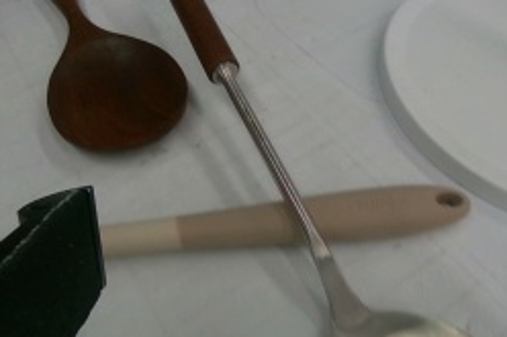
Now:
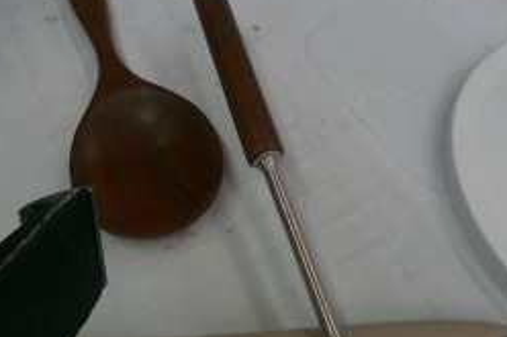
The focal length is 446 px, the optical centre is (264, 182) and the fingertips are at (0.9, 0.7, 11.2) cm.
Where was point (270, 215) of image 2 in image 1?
[232, 130]
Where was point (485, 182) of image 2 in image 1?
[416, 87]
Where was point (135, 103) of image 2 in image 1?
[105, 50]
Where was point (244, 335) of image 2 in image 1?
[217, 212]
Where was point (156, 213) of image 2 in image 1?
[129, 133]
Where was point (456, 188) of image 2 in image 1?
[393, 95]
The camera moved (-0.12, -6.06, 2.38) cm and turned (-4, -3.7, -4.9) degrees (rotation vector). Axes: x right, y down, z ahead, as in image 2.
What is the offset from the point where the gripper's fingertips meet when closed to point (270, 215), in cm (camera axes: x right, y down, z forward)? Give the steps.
Match in image 1: (232, 130)
Lens distortion: small
With the camera's turn undone = (232, 130) rotated by (4, 3.7, 4.9) degrees = (267, 97)
Shift in y = 97 - 215 = -118 px
Pixels from centre = 97 - 182 = -85 px
Depth = (focal length × move down - pixels from centre × move ahead) / shift = (446 × (-6.06) - (-85) × 2.38) / (-118) = (-2702.76 - (-202.3)) / (-118) = -2500.46 / (-118) = 21.2 cm
Right of the camera = (x - centre x) × depth / focal length = (270 - 264) × 21.2 / 446 = 0.3 cm
Down from the camera = (y - centre y) × depth / focal length = (215 - 182) × 21.2 / 446 = 1.6 cm
Offset = (right, down, depth) - fingertips = (0.3, 1.6, 21.2) - (0.9, 0.7, 11.2) = (-0.6, 0.9, 10.0) cm
Would the fingertips close on that exact spot? no
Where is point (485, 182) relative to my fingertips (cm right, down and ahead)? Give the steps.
Match in image 1: (416, 87)
Lens distortion: small
With the camera's turn undone = (416, 87) rotated by (4, 3.7, 4.9) degrees = (461, 66)
Shift in y = 66 - 182 = -116 px
Pixels from centre = 66 - 182 = -116 px
Depth = (focal length × move down - pixels from centre × move ahead) / shift = (446 × (-6.06) - (-116) × 2.38) / (-116) = (-2702.76 - (-276.08)) / (-116) = -2426.68 / (-116) = 20.9 cm
Right of the camera = (x - centre x) × depth / focal length = (485 - 264) × 20.9 / 446 = 10.4 cm
Down from the camera = (y - centre y) × depth / focal length = (182 - 182) × 20.9 / 446 = 0.0 cm
Offset = (right, down, depth) - fingertips = (10.4, 0.0, 20.9) - (0.9, 0.7, 11.2) = (9.5, -0.7, 9.7) cm
Would the fingertips close on that exact spot? no
